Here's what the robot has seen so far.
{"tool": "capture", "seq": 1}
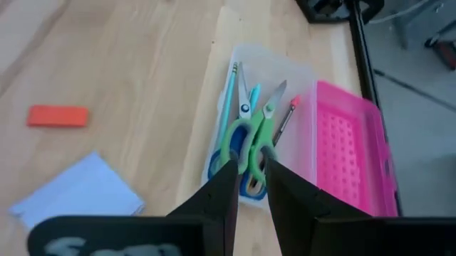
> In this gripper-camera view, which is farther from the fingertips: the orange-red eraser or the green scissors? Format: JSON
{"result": "orange-red eraser"}
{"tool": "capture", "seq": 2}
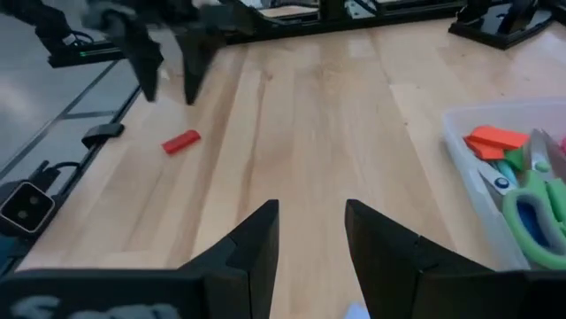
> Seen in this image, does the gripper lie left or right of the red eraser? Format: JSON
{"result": "right"}
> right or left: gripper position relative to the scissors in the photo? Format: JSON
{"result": "left"}
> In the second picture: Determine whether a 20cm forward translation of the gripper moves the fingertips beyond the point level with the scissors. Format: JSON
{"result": true}
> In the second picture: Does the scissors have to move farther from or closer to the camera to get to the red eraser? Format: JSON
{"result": "farther"}
